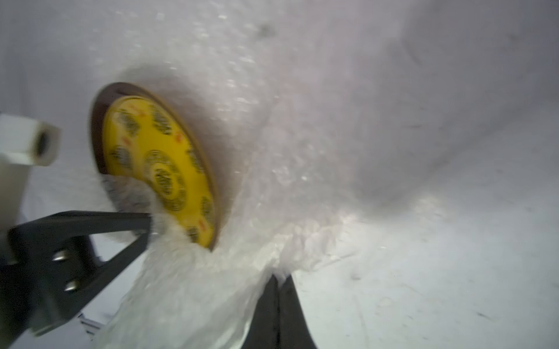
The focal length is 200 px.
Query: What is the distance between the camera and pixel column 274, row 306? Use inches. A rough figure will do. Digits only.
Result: 3
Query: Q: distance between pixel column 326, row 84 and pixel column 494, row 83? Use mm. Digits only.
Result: 65
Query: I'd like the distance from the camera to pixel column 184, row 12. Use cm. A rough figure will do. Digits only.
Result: 12
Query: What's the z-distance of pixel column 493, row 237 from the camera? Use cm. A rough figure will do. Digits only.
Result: 9
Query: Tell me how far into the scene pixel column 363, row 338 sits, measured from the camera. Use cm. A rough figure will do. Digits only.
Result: 14
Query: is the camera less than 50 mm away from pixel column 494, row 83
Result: No
